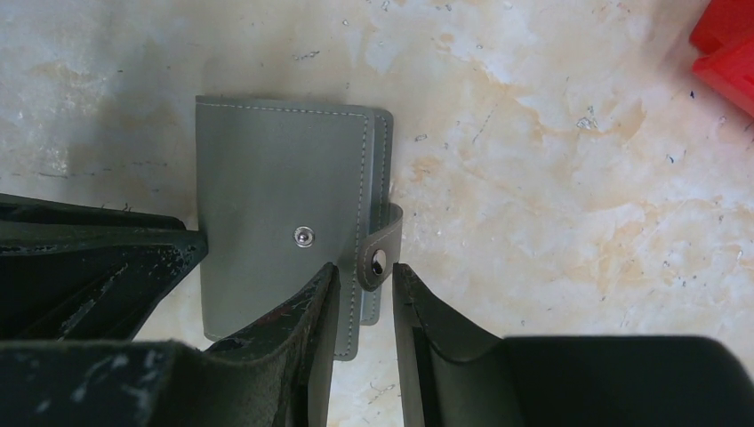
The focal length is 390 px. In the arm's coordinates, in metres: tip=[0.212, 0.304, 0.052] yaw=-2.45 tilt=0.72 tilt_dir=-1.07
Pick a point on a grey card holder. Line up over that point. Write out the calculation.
Grey card holder: pixel (297, 211)
Going straight down, the gripper lands at: (367, 268)
Error right in the image ≈ -0.026 m
Error up in the image ≈ 0.022 m
Image right, in the arm's axes = (cos(yaw), sin(yaw)) = (cos(-2.45), sin(-2.45)) = (-0.770, -0.638)
Image up, in the arm's axes = (-sin(yaw), cos(yaw)) = (0.638, -0.770)
Move = error right * image right + error up * image up = -0.026 * (-0.770, -0.638) + 0.022 * (0.638, -0.770) = (0.034, 0.000) m
New position = tip + move = (0.212, 0.304) + (0.034, 0.000) = (0.246, 0.304) m
Length of the move = sqrt(0.034^2 + 0.000^2) = 0.034 m
Lined up before the move (within 0.02 m)? 0.034 >= 0.02, so no
